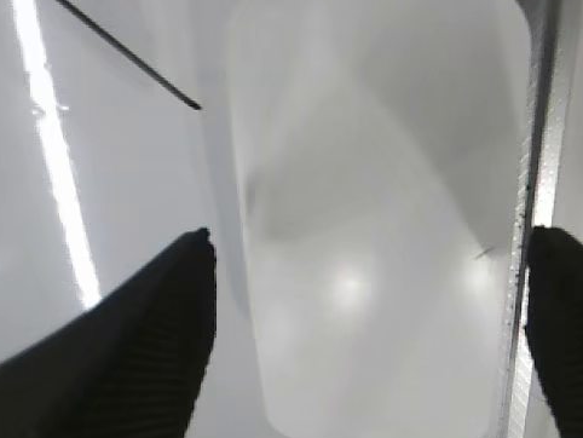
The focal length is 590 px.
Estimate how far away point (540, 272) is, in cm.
11.0
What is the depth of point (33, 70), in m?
0.158
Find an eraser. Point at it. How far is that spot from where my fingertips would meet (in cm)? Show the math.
Where the fingertips would meet: at (368, 267), depth ≈ 12.1 cm
Eraser: at (379, 202), depth ≈ 13.9 cm
Ahead = object depth - fingertip depth = 13.9 - 12.1 = 1.8 cm
Right of the fingertips ≈ 0.2 cm
Down from the fingertips ≈ -1.1 cm
Distance = √(ahead² + right² + down²) = √(1.8² + 0.2² + (-1.1)²) = 2.1 cm
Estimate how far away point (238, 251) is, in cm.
17.9
